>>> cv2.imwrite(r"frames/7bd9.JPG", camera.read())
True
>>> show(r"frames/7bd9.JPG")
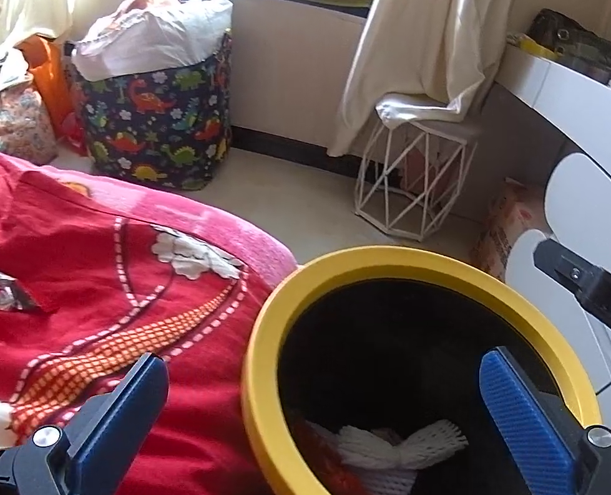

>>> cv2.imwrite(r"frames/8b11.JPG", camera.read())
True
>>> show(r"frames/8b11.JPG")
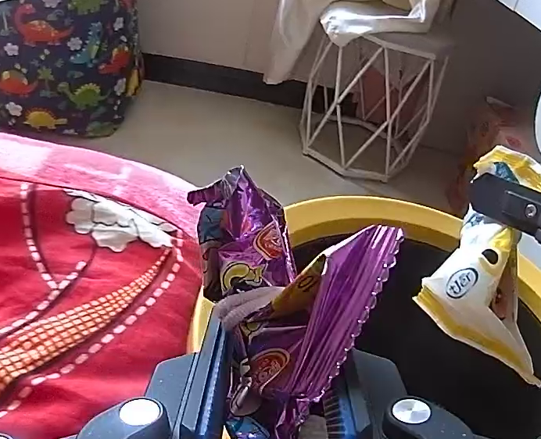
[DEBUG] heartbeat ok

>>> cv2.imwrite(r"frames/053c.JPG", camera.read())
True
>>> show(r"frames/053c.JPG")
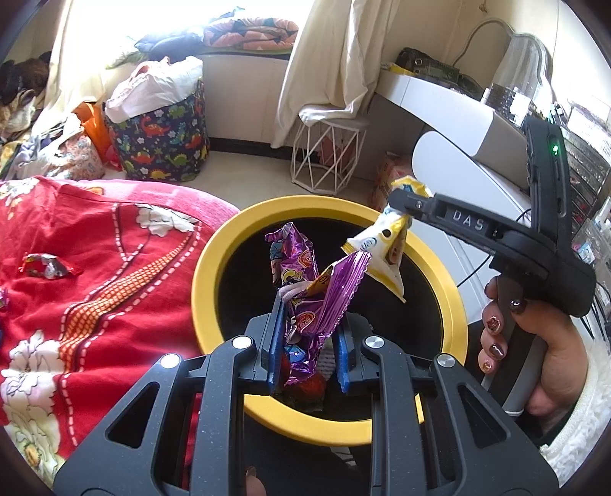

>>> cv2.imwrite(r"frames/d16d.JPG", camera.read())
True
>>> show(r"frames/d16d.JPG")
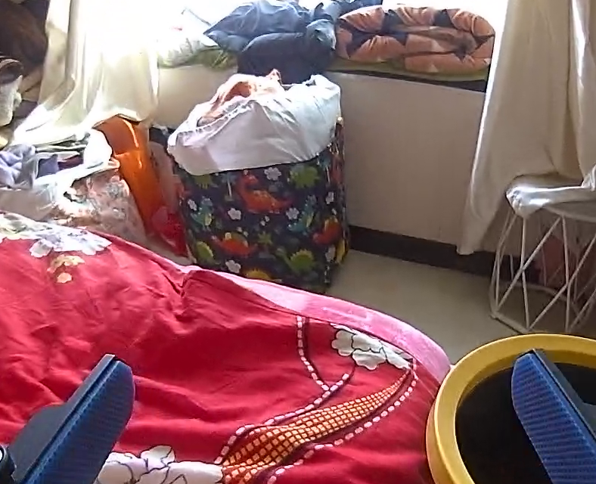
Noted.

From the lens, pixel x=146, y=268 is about 48.8 centimetres away.
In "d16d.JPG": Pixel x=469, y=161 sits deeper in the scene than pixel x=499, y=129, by 20.7 centimetres.
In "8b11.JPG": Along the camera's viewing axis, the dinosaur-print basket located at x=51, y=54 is 101.8 centimetres out.
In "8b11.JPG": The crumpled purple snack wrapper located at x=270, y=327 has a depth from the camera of 10.2 centimetres.
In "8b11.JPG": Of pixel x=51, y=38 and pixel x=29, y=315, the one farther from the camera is pixel x=51, y=38.
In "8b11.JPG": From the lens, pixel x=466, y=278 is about 17.6 centimetres away.
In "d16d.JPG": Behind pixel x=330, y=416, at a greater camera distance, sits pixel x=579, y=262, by 87.8 centimetres.
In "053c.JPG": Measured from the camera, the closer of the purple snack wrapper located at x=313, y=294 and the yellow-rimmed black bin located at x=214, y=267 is the purple snack wrapper.
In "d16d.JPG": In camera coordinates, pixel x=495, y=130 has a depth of 124.6 centimetres.
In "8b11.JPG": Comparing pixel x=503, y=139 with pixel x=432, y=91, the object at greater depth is pixel x=432, y=91.
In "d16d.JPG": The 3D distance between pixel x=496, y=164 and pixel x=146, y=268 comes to 112.1 centimetres.
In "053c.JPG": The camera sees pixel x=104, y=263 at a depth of 17.5 centimetres.
